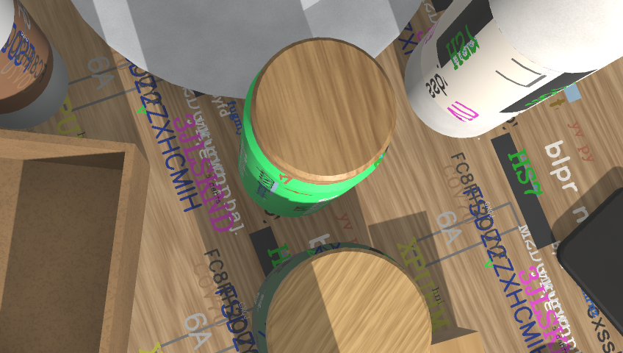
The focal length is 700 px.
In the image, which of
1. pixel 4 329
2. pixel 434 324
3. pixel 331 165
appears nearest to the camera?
pixel 331 165

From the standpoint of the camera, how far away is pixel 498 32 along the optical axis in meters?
0.318

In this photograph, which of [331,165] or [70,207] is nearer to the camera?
[331,165]

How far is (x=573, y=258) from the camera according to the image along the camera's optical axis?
453 mm

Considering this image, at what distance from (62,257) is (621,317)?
1.166 ft

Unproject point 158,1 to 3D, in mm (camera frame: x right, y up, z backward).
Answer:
(-98, 112, -445)

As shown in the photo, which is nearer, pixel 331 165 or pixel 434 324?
pixel 331 165

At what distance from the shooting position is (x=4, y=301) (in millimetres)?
412

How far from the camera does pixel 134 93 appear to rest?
1.451ft

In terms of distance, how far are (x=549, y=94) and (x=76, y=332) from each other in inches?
11.80

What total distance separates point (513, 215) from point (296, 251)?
14.7cm

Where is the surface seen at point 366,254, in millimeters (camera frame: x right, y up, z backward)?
(27, -38, -340)

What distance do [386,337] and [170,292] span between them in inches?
6.03

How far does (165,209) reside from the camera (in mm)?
434

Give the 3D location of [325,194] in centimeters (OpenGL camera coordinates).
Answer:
(0.7, -0.8, -32.0)

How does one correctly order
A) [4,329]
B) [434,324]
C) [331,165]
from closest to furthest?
[331,165]
[4,329]
[434,324]

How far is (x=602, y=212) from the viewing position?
0.460m

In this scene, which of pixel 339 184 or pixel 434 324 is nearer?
pixel 339 184

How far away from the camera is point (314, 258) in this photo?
337 mm

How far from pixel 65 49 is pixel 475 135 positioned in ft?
0.889

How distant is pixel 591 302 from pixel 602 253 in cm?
3.3

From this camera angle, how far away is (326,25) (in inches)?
17.88

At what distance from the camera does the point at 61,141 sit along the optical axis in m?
0.359
